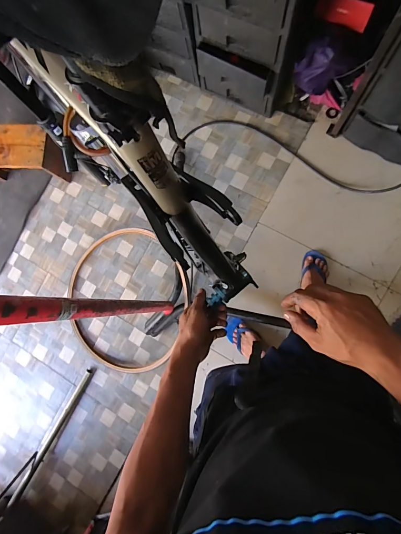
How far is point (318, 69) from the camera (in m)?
1.076
